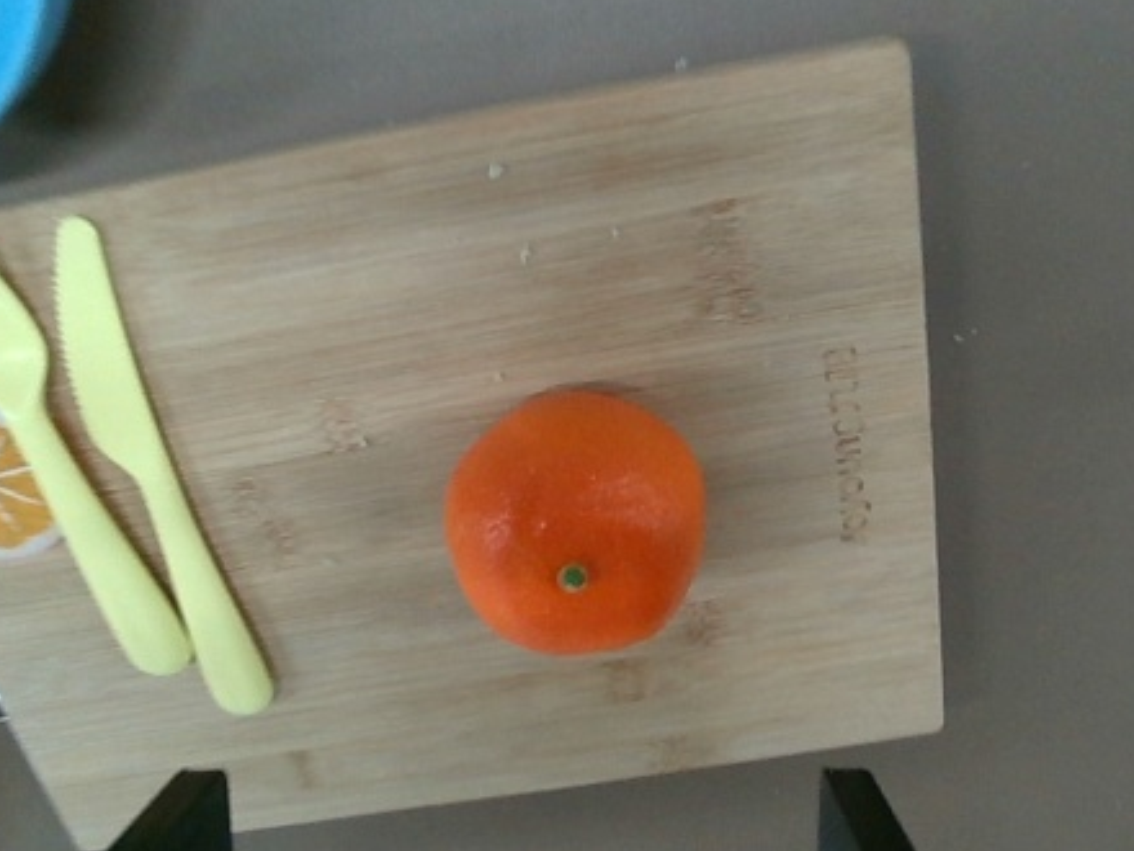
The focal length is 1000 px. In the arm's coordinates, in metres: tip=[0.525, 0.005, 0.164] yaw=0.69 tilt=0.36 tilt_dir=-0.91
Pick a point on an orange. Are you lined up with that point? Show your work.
Orange: pixel (573, 506)
Spot straight below the gripper: (553, 474)
Offset right in the image ≈ 0.004 m
Offset up in the image ≈ -0.007 m
Image right, in the arm's axes = (cos(yaw), sin(yaw)) = (cos(0.69), sin(0.69)) = (0.771, 0.637)
Image up, in the arm's axes = (-sin(yaw), cos(yaw)) = (-0.637, 0.771)
Move = offset right * image right + offset up * image up = 0.004 * (0.771, 0.637) + (-0.007) * (-0.637, 0.771) = (0.008, -0.003) m
Target = tip + move = (0.525, 0.005) + (0.008, -0.003) = (0.533, 0.002) m
Length of the move = sqrt(0.008^2 + (-0.003)^2) = 0.009 m
Lined up (within 0.02 m)? 0.009 < 0.02, so yes
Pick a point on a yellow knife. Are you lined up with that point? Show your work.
Yellow knife: pixel (104, 375)
Spot straight below the gripper: (553, 474)
Offset right in the image ≈ -0.135 m
Offset up in the image ≈ 0.013 m
Image right, in the arm's axes = (cos(yaw), sin(yaw)) = (cos(0.69), sin(0.69)) = (0.771, 0.637)
Image up, in the arm's axes = (-sin(yaw), cos(yaw)) = (-0.637, 0.771)
Move = offset right * image right + offset up * image up = -0.135 * (0.771, 0.637) + 0.013 * (-0.637, 0.771) = (-0.112, -0.076) m
Target = tip + move = (0.525, 0.005) + (-0.112, -0.076) = (0.413, -0.071) m
Length of the move = sqrt((-0.112)^2 + (-0.076)^2) = 0.135 m
Lined up (within 0.02 m)? 0.135 >= 0.02, so no
